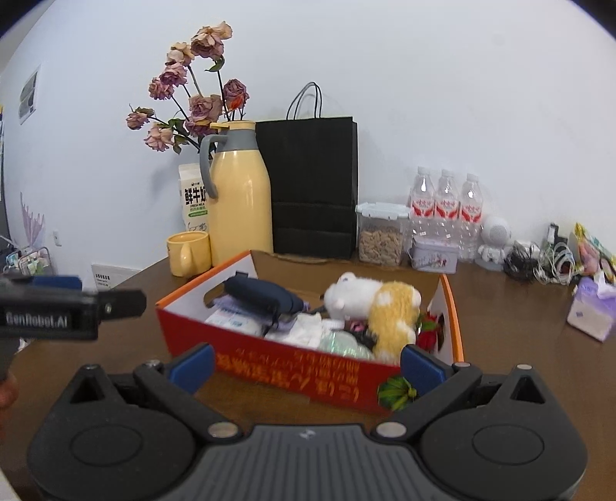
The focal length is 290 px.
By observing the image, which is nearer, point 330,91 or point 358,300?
point 358,300

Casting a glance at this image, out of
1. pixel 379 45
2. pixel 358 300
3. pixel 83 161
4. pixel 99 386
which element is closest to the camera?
pixel 99 386

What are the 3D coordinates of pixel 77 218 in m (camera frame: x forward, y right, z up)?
(1.057, -1.147, 0.295)

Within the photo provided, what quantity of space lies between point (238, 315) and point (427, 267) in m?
0.446

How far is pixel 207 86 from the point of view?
696 mm

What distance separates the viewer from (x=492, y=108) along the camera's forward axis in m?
0.527

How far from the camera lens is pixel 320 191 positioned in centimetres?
63.2

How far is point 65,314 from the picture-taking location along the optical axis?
9.7 cm

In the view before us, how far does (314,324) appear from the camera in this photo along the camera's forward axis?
361 mm

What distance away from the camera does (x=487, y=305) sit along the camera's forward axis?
453 millimetres

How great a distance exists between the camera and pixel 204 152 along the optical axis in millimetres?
473

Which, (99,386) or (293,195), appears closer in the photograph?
(99,386)

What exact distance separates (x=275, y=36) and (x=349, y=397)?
34.43 inches

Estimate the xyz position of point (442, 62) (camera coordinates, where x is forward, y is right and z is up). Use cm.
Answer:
(51.7, 34.1, 55.1)

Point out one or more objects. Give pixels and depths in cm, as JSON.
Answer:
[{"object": "navy pouch", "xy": [262, 295], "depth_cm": 30.9}, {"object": "white-and-yellow plush", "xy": [377, 305], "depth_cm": 32.5}, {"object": "brown table", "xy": [519, 347], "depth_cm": 32.9}]

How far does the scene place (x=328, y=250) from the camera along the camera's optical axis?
674mm

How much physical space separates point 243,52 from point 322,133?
408mm

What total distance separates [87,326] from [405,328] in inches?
11.38
